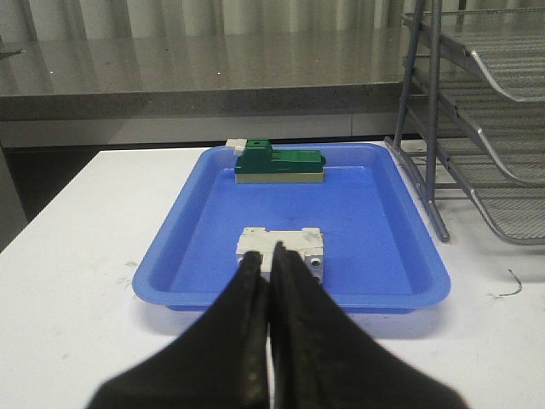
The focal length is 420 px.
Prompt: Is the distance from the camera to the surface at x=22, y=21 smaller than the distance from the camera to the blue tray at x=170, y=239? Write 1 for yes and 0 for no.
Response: 0

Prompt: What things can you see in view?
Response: A blue tray, a green object, a white blocky object, a metal wire rack, a dark gripper and a shiny counter or ledge.

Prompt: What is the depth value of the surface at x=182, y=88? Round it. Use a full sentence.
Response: From the viewpoint of this photo, the surface at x=182, y=88 is 26 in away.

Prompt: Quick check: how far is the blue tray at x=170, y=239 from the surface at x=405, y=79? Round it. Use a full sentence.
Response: Between the blue tray at x=170, y=239 and the surface at x=405, y=79, the distance is 14 in.

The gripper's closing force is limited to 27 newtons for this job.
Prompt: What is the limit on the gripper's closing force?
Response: The closing force is limited to 27 newtons.

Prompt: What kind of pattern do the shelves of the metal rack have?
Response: A wire mesh or grid

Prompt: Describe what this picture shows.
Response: A dark gripper points toward a shallow tray on a pale surface, with two blocky objects in the tray and a metal wire rack off to the right.

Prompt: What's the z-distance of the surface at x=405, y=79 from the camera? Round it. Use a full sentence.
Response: Measured from the camera, the surface at x=405, y=79 is 22 in away.

